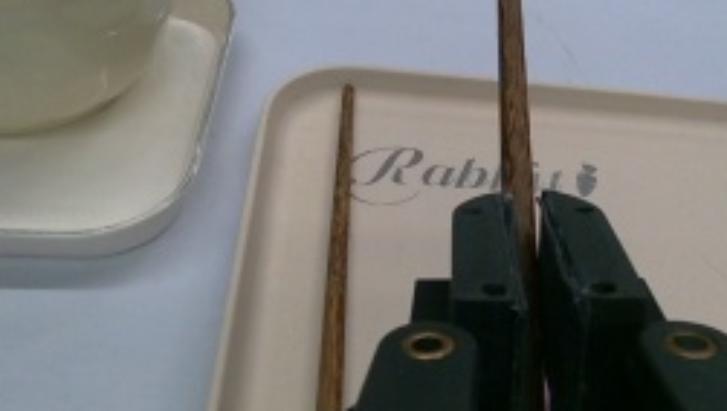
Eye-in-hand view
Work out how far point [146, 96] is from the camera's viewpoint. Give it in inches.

It's roughly 10.0 in from the lens.

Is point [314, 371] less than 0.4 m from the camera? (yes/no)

Yes

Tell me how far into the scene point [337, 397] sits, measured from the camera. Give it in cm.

Roughly 17.0 cm.

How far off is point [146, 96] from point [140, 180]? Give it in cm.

About 4.6 cm.

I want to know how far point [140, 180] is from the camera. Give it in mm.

It's about 223 mm away.

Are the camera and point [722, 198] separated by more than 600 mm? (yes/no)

No

